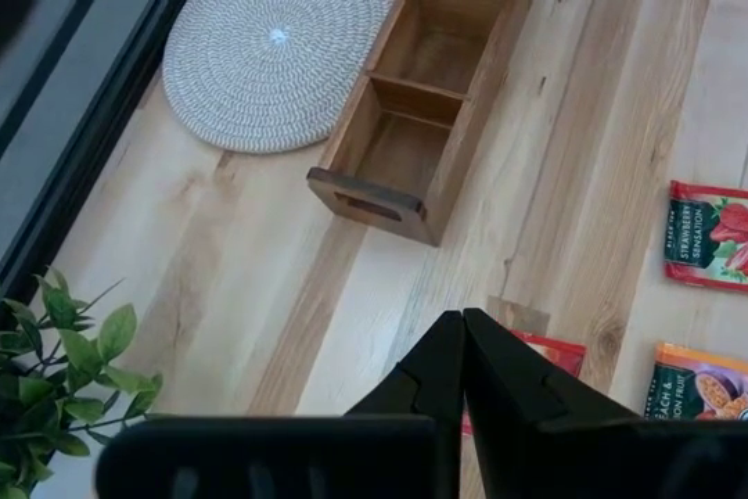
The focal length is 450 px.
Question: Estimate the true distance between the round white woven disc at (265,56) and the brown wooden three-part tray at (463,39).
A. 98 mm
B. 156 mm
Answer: B

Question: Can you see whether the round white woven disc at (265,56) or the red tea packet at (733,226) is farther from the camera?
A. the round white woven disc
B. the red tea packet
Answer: A

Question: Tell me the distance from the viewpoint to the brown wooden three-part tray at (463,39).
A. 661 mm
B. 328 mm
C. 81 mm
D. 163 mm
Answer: B

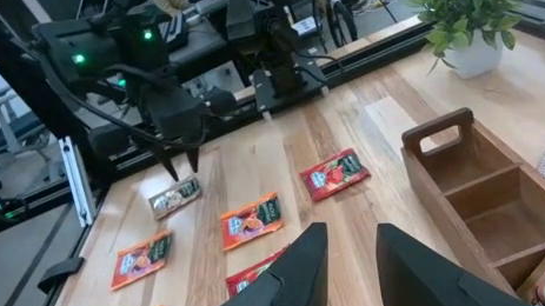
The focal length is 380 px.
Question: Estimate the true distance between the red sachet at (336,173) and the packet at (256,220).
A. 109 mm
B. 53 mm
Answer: A

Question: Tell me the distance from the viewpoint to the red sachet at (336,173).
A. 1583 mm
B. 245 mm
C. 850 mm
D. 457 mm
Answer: D

